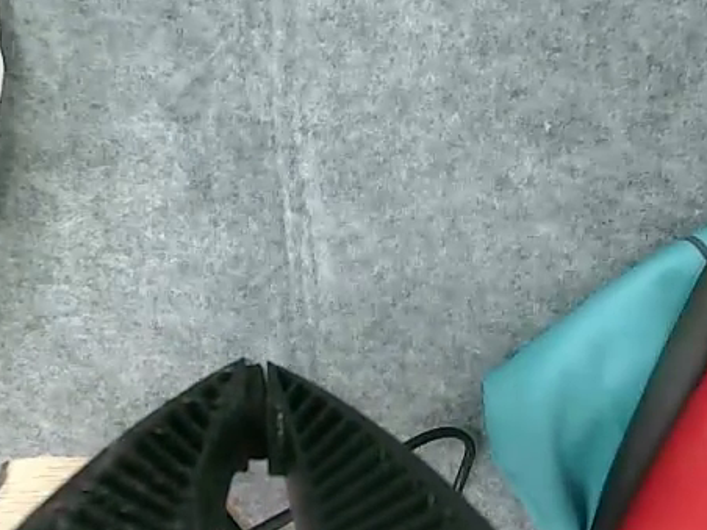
i need the depth for pixel (549, 52)
Use m. Leave out the unit. -> 0.221
What is the depth value of pixel (368, 225)? Use m. Leave out the unit. -> 0.236
Tell me how far into the scene pixel (68, 199) sits, measured from the camera. Use m. Leave out the unit. -> 0.230
